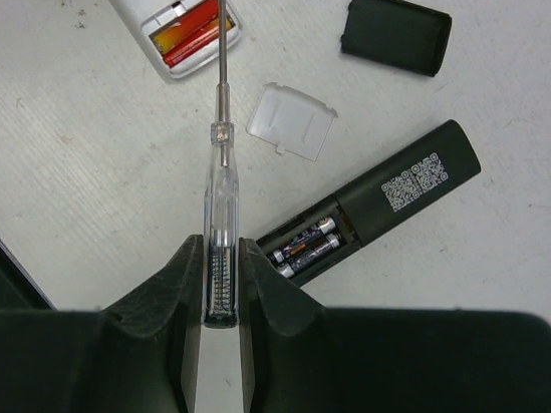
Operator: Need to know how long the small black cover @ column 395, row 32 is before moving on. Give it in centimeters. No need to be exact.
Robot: 6 cm.
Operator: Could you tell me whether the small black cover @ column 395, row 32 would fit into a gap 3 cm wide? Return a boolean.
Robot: False
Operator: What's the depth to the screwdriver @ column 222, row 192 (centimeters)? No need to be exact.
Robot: 14 cm.
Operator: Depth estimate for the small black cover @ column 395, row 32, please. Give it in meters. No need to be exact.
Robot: 0.24 m.
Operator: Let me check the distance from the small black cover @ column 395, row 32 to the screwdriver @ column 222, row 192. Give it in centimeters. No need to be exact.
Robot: 18 cm.
